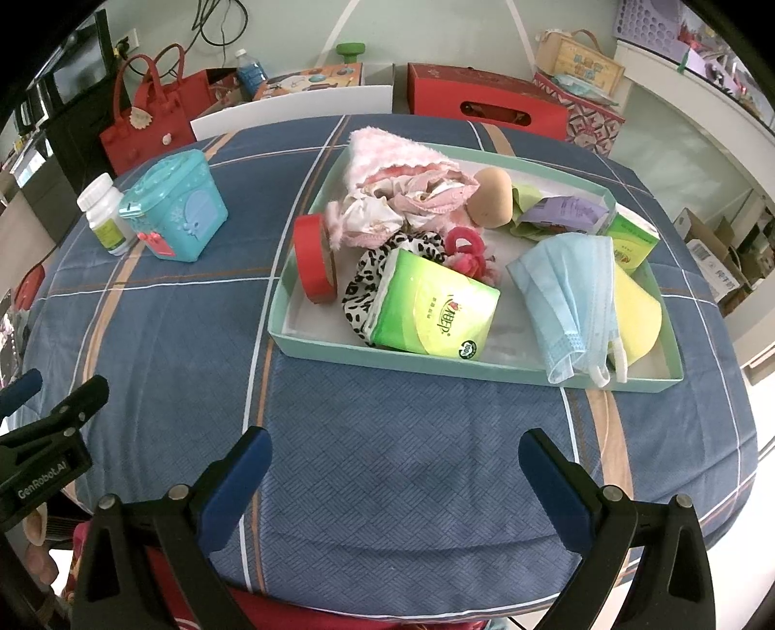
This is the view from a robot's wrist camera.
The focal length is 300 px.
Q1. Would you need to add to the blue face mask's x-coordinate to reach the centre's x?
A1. no

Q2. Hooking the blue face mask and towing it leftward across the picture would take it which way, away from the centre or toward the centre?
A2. toward the centre

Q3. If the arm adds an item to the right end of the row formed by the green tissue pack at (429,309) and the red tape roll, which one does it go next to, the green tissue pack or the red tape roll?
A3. the green tissue pack

